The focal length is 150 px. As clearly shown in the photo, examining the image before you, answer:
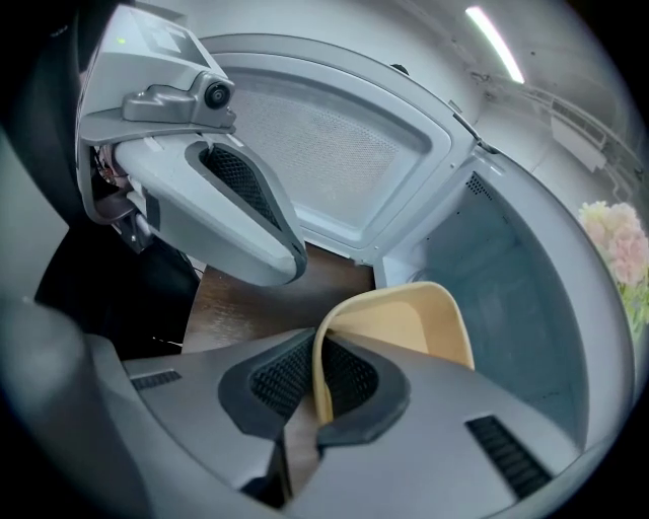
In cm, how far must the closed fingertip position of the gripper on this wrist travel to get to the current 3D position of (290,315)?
9.6

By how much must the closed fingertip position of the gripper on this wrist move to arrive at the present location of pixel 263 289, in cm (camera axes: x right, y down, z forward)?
(-7.6, -0.8, 9.1)

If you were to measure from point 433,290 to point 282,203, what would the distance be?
13.6 cm

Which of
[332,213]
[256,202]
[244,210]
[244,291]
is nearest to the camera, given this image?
[244,210]

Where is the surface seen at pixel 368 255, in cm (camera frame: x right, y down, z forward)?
(7.6, 0.0, 25.7)

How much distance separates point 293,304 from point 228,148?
184mm

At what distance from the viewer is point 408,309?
0.128m

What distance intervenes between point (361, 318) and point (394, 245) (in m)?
0.144

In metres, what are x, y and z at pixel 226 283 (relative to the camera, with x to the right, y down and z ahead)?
(-0.130, 0.036, 0.183)

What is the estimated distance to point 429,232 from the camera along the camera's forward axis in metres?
0.195

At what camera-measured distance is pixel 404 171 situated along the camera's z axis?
150 millimetres

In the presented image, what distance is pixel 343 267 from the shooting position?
0.262m

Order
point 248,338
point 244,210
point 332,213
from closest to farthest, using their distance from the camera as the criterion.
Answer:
point 244,210, point 248,338, point 332,213

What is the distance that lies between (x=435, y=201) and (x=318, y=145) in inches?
5.93

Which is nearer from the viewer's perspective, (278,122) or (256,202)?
(256,202)

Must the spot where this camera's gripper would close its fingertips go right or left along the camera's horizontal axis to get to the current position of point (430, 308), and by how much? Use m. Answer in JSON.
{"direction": "right", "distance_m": 0.105}

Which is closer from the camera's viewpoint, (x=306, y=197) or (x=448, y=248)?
(x=306, y=197)

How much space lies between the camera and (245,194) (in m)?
0.088

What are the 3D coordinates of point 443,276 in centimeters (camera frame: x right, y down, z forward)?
(25.6, 4.3, 28.0)

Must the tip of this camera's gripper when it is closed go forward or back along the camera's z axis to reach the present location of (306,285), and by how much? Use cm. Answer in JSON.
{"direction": "forward", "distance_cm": 11.6}

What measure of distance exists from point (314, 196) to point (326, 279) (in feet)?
0.411

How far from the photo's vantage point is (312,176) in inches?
7.06

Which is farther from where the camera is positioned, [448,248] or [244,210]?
[448,248]

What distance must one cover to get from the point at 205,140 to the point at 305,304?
0.664 ft

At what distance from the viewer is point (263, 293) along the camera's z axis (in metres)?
0.194

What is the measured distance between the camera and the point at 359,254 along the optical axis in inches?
10.18

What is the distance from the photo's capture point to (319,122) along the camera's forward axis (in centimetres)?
12.7
